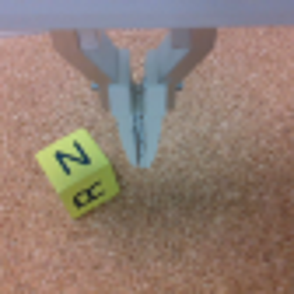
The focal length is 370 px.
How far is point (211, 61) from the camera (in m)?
0.298
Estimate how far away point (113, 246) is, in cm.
21.9
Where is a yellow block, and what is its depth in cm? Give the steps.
Location: (78, 169)
Opposite edges: (62, 142), (99, 205)
Size in pixels = sqrt((99 - 62)^2 + (205 - 142)^2) = 73 px
Actual size ≈ 4.5 cm
Distance from the camera = focal length * actual size / size in pixels = 370 * 4.5 / 73 = 22.8 cm
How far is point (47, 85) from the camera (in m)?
0.307
